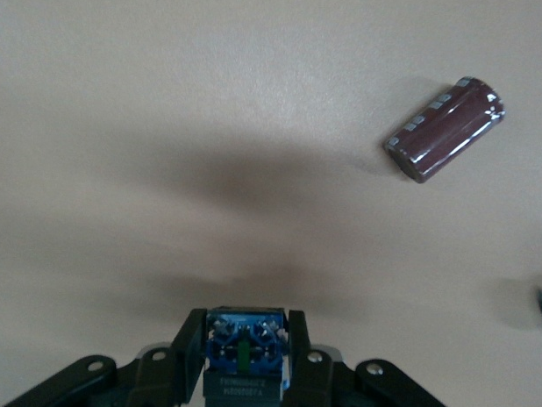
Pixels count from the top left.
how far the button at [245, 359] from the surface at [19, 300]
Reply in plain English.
Around 0.174 meters.

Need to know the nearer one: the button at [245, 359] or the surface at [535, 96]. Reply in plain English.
The button at [245, 359] is in front.

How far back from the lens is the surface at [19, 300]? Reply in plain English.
Roughly 0.220 meters from the viewpoint.

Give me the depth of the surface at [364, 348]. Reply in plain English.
0.222 meters from the camera.

